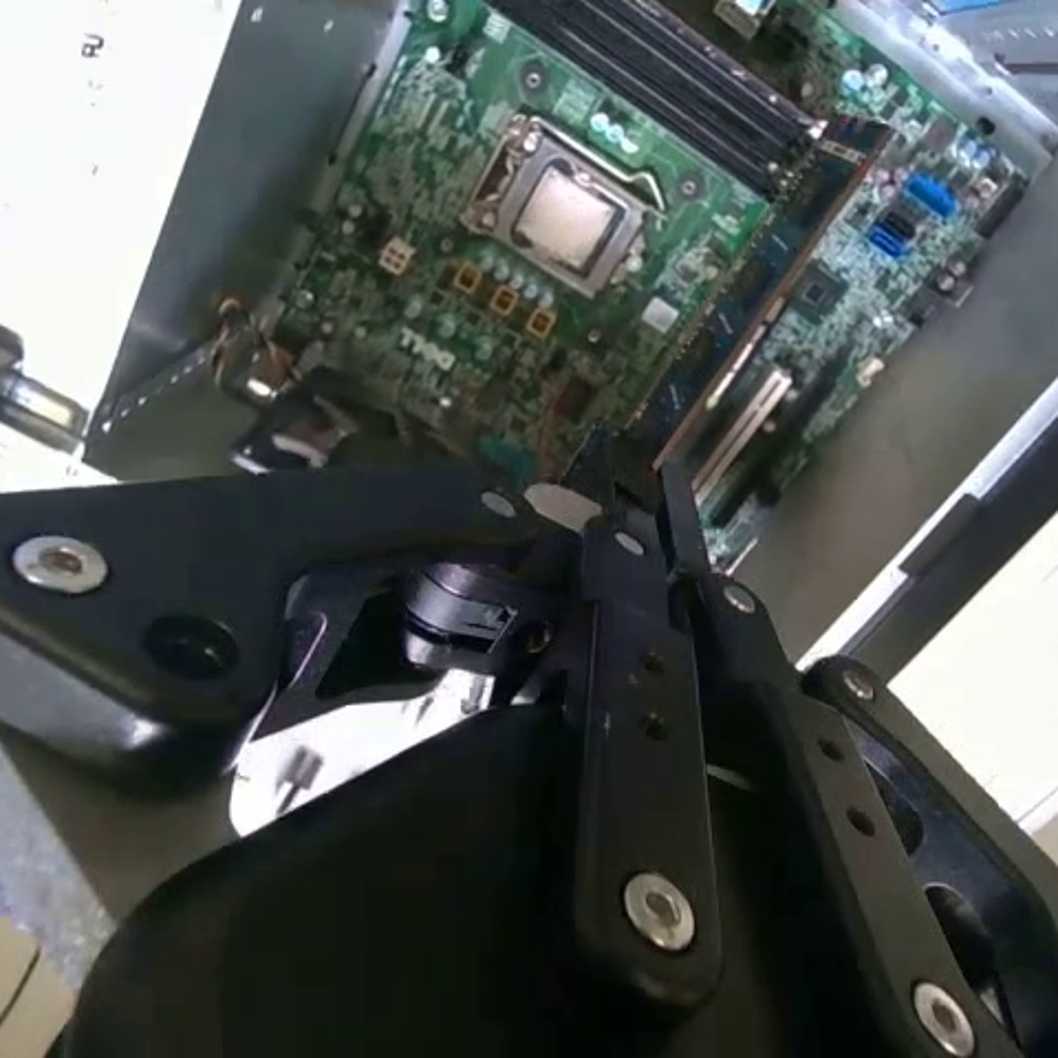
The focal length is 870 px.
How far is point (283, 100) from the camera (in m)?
0.276
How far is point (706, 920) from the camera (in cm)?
6.4
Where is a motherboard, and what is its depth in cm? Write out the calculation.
Position in the image: (602, 219)
Opposite edges: (381, 85), (884, 360)
Size in pixels = sqrt((884 - 381)^2 + (360 - 85)^2) = 573 px
True size ≈ 24.5 cm
Distance from the camera = focal length * true size / size in pixels = 870 * 24.5 / 573 = 37.2 cm
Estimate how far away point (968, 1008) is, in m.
0.066
